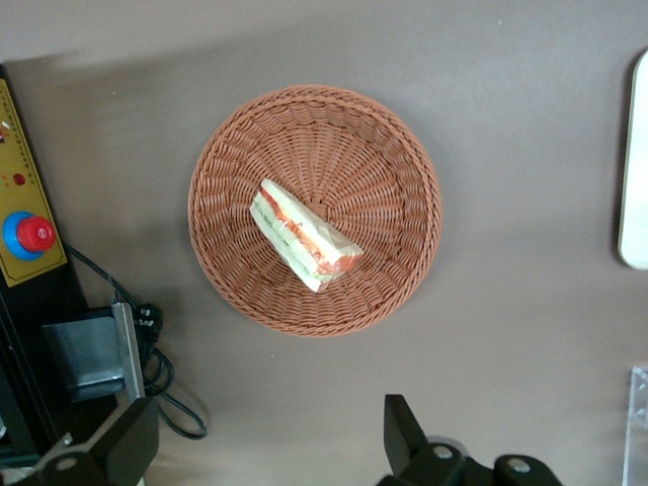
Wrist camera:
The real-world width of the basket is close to 293 millimeters.
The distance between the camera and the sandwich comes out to 416 millimeters.
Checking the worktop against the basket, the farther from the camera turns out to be the worktop.
